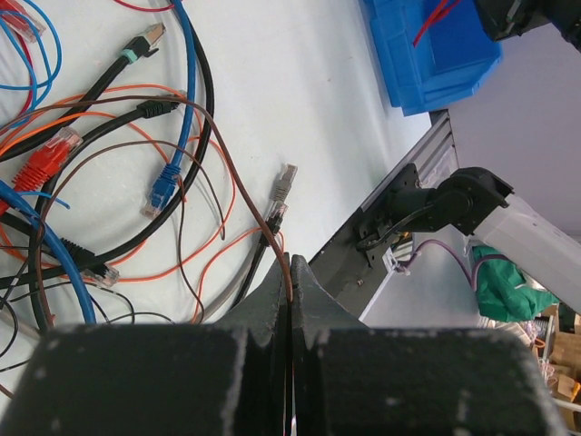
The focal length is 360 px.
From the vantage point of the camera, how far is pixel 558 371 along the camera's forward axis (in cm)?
348.6

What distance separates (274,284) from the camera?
0.349 ft

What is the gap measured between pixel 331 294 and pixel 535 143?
0.518 metres

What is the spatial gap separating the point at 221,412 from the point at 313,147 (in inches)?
15.40

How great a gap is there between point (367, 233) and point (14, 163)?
38.1cm

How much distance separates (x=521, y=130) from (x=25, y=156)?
747mm

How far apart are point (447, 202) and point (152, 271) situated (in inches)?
13.65

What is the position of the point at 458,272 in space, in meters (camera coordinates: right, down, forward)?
(0.358, 0.111, 0.765)

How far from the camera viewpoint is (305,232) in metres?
0.399

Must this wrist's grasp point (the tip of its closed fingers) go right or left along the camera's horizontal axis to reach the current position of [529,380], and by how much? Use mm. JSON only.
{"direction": "right", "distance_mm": 22}

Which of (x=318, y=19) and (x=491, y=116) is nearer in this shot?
(x=318, y=19)

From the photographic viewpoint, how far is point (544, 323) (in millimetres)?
3857

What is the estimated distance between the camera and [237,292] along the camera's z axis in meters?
0.326

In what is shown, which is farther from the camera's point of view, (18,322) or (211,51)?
(211,51)

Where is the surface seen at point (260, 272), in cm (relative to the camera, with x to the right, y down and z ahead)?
(-3.2, 5.0, 34.9)

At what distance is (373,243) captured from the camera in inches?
18.75

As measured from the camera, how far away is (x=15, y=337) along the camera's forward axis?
20.2 cm

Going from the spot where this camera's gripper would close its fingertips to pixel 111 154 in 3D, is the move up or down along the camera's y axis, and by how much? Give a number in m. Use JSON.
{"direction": "up", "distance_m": 0.063}

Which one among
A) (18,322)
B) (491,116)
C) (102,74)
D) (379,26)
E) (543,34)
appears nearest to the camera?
(18,322)

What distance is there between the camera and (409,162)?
589 millimetres

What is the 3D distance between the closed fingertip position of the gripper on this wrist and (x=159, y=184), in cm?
15.4

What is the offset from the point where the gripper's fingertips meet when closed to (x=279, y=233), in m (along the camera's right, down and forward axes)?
(-0.013, -0.004, 0.217)

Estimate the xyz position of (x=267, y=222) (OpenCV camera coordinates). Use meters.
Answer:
(-0.025, 0.002, 0.334)

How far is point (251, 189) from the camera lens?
33.9 centimetres

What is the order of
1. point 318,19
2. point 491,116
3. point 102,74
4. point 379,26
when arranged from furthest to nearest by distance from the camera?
1. point 491,116
2. point 379,26
3. point 318,19
4. point 102,74

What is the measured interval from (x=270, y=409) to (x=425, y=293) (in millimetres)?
625
